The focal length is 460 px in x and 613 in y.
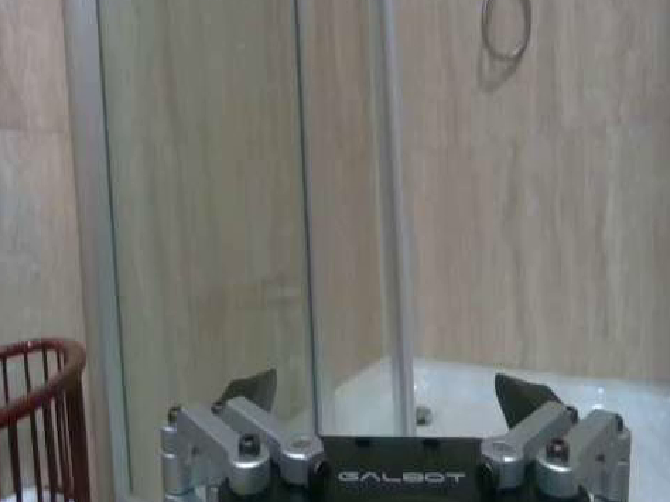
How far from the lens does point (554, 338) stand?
1.108 meters

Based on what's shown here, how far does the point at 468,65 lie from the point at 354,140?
2.799 feet

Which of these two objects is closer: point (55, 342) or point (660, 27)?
point (55, 342)

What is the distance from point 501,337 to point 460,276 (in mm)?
160

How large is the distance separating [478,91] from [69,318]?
99.3 cm

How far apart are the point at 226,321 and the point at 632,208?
94.2 cm

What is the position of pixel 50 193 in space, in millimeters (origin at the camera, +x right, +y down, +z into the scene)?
(-380, -59, 632)

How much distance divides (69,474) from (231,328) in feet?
0.635

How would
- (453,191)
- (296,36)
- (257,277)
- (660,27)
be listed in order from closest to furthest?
(296,36)
(257,277)
(660,27)
(453,191)

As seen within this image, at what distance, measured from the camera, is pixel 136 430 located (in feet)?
2.212

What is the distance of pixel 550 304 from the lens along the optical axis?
111.1 cm

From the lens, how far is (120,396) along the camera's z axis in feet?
2.194

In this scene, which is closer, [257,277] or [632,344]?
[257,277]

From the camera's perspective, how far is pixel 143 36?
626 millimetres

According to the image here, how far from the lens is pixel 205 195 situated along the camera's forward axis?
0.577 m

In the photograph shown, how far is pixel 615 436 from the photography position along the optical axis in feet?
0.467

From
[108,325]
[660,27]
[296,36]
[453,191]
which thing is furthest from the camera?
[453,191]

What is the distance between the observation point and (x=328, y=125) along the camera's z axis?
470 millimetres

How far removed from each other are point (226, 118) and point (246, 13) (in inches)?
3.63

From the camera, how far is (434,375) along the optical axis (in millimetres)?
1214

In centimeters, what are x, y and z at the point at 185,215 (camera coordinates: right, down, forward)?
(-19.1, -3.5, 60.2)

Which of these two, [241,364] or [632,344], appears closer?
[241,364]

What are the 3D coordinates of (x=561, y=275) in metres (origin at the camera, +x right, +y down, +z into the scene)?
(0.561, 0.044, 1.095)
